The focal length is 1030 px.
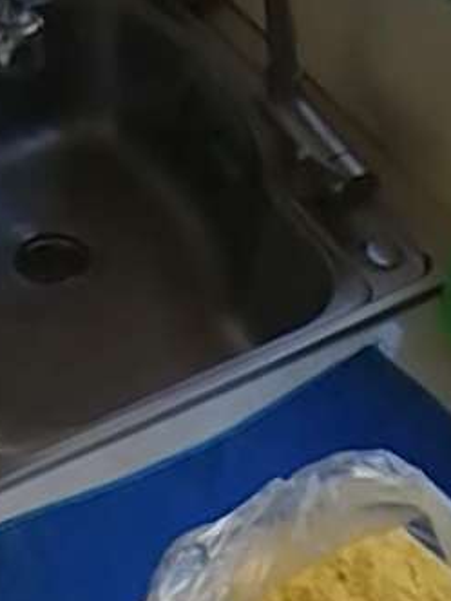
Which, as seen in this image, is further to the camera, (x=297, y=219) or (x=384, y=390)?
(x=297, y=219)

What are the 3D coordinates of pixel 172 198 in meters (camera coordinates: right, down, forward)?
(-0.057, -0.110, 1.110)

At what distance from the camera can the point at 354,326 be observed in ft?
2.73

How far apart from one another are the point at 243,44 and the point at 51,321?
0.40 meters

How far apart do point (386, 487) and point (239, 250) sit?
56.0 cm

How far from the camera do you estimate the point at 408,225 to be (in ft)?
3.33

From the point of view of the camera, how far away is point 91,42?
1314 millimetres

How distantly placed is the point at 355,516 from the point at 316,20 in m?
0.65

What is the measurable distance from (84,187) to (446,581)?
26.92 inches

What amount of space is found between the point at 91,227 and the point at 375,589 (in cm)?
62.9

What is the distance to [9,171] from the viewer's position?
118.6 cm

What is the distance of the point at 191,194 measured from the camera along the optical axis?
1.11 m

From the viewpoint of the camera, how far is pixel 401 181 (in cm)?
100.7

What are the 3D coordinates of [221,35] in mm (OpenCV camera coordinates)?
(-4, -303, 1175)

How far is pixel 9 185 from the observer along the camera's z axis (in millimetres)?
1196

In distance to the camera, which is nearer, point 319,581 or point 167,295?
point 319,581

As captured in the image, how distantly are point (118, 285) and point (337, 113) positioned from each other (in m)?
0.29

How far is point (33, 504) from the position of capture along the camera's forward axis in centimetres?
71.7

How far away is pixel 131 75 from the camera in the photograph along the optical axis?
3.908 feet

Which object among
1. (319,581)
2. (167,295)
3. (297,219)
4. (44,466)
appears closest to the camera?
(319,581)

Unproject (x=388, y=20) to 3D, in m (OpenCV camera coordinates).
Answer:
(0.155, -0.267, 0.988)

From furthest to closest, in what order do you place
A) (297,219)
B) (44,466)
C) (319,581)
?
(297,219)
(44,466)
(319,581)
